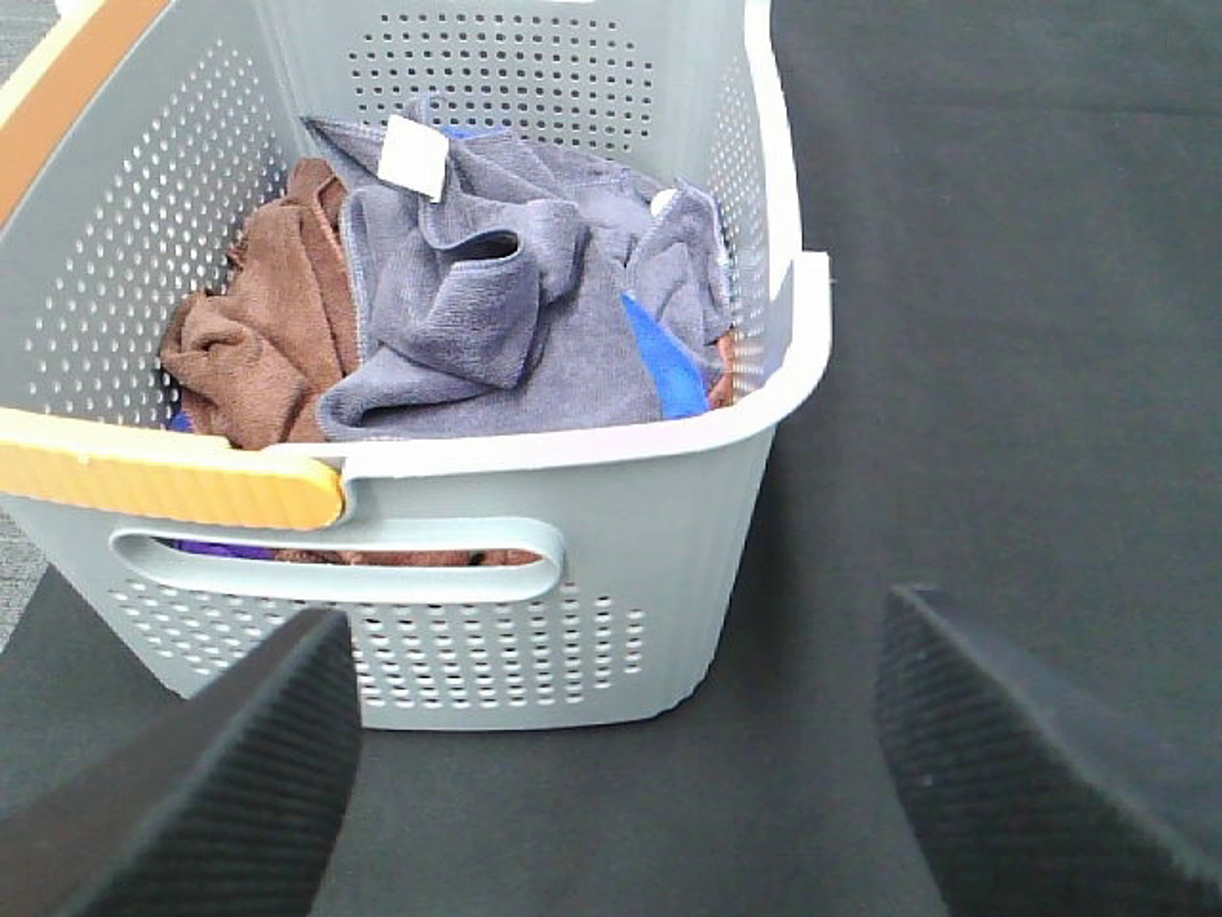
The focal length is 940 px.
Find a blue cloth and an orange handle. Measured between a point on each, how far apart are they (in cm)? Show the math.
Blue cloth: pixel (659, 352), depth ≈ 43.1 cm
Orange handle: pixel (174, 488), depth ≈ 22.2 cm
Offset in the image plane ≈ 13.4 cm
Depth offset = 43.1 − 22.2 = 20.9 cm
Total distance = √(offset in the image plane² + depth offset²) = √(13.4² + 20.9²) = 24.8 cm
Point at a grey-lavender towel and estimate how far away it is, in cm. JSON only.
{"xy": [501, 308], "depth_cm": 36.6}
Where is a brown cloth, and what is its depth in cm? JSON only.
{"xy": [258, 325], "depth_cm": 42.2}
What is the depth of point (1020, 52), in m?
0.725
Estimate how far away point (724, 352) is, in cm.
44.5
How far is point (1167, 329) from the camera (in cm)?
52.4
